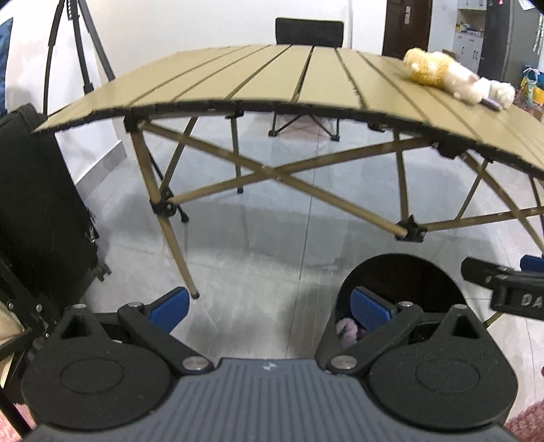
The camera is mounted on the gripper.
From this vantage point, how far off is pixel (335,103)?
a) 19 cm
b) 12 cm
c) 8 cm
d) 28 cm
a) 19 cm
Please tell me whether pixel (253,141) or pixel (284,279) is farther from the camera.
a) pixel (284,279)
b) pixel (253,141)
b) pixel (253,141)
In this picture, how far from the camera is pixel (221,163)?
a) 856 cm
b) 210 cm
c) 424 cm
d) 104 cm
d) 104 cm
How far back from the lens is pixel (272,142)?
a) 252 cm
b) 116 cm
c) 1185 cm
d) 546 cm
b) 116 cm
